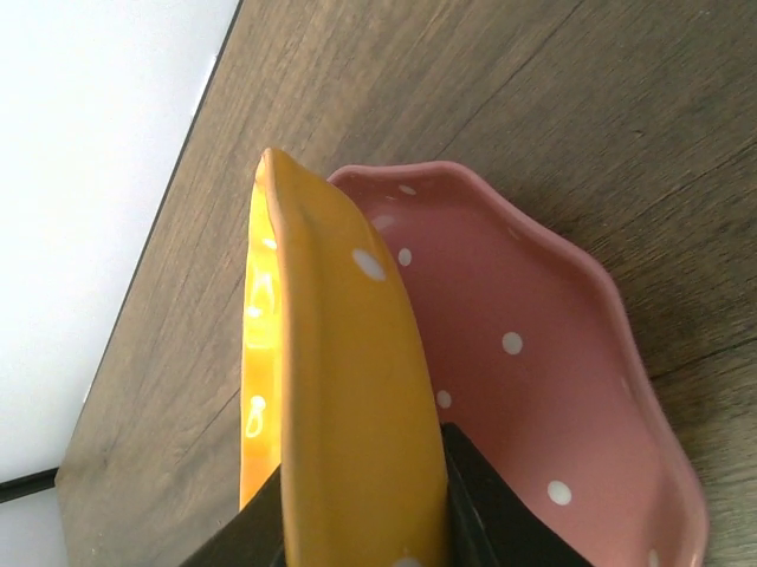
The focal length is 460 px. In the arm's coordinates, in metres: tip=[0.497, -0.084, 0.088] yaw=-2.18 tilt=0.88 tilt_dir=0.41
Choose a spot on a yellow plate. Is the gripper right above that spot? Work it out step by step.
Yellow plate: pixel (337, 398)
Going straight down, the gripper lands at: (515, 402)
Gap right in the picture ~ 0.013 m (measured parallel to the ground, though from here the point appears left of the landing spot)
Gap up in the picture ~ 0.018 m
Picture right, in the arm's axes = (cos(yaw), sin(yaw)) = (cos(-2.18), sin(-2.18)) = (-0.572, -0.820)
Picture up, in the arm's axes = (-sin(yaw), cos(yaw)) = (0.820, -0.572)
Move = gap right * picture right + gap up * picture up = 0.013 * (-0.572, -0.820) + 0.018 * (0.820, -0.572) = (0.007, -0.021) m
New position = tip + move = (0.497, -0.084) + (0.007, -0.021) = (0.504, -0.105) m
Length of the move = sqrt(0.007**2 + (-0.021)**2) = 0.022 m
Lined up (within 0.02 m)? 0.022 >= 0.02, so no
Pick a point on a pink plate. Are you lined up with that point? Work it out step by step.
Pink plate: pixel (537, 371)
Going straight down, the gripper lands at: (515, 402)
Gap right in the picture ~ 0.007 m
Gap up in the picture ~ 0.010 m
Picture right, in the arm's axes = (cos(yaw), sin(yaw)) = (cos(-2.18), sin(-2.18)) = (-0.572, -0.820)
Picture up, in the arm's axes = (-sin(yaw), cos(yaw)) = (0.820, -0.572)
Move = gap right * picture right + gap up * picture up = 0.007 * (-0.572, -0.820) + 0.010 * (0.820, -0.572) = (0.004, -0.011) m
New position = tip + move = (0.497, -0.084) + (0.004, -0.011) = (0.501, -0.095) m
Length of the move = sqrt(0.004**2 + (-0.011)**2) = 0.012 m
Lined up (within 0.02 m)? 0.012 < 0.02, so yes
